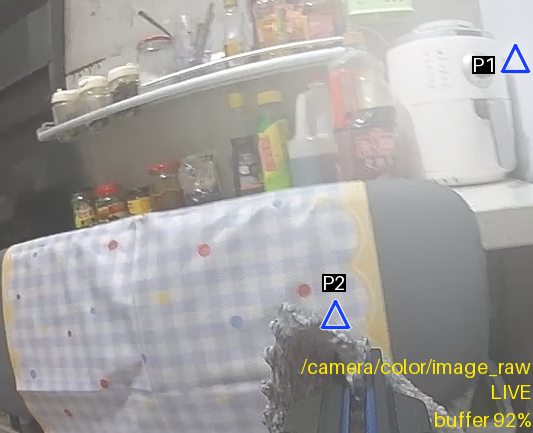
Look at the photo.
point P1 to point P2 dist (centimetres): 59.4
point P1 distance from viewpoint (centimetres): 62.6
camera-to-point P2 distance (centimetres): 43.8
